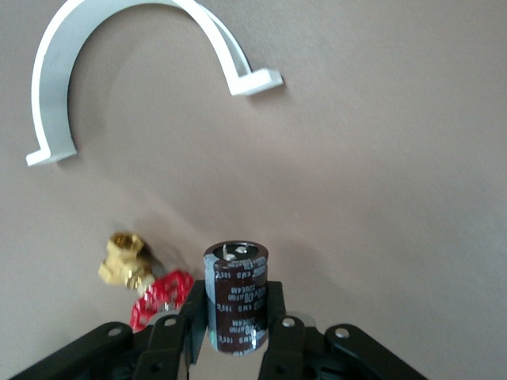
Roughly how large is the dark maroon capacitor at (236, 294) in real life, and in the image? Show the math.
Physical size ≈ 5.2 cm
Opposite edges: (236, 241), (236, 355)
Apparent size = 355 − 241 = 114 px
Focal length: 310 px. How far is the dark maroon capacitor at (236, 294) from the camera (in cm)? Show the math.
Depth = focal length × physical size ÷ apparent size = 310 × 5.2 ÷ 114 = 14.1 cm
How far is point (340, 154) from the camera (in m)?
0.190
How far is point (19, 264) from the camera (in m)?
0.295
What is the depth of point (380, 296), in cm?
20.4
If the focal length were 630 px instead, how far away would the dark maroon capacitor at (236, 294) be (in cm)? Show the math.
Depth = focal length × physical size ÷ apparent size = 630 × 5.2 ÷ 114 = 28.7 cm
